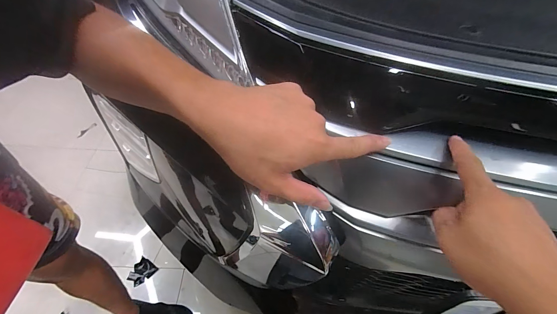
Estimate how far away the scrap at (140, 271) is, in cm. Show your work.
Endpoints: (154, 264), (133, 286)
Real size ≈ 11.9 cm
Apparent size = √((154 − 133)² + (286 − 264)²) = 30 px
Focal length ≈ 280 px
Distance = focal length × real size / apparent size = 280 × 11.9 / 30 = 111.1 cm
